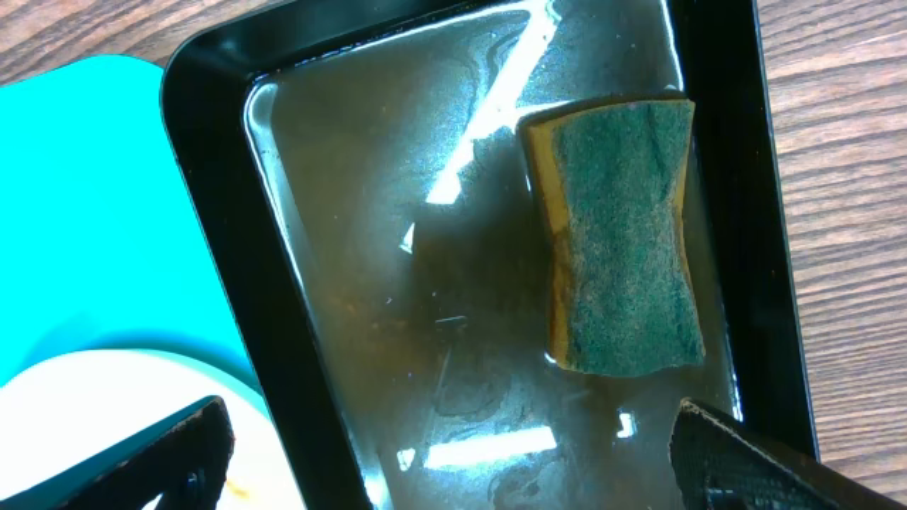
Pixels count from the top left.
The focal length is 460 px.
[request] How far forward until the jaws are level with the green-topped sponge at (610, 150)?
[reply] 8.0 centimetres.
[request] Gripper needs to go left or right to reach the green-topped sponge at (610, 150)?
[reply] Right.
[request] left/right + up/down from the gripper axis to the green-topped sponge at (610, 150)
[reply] 5.2 centimetres right, 3.9 centimetres up.
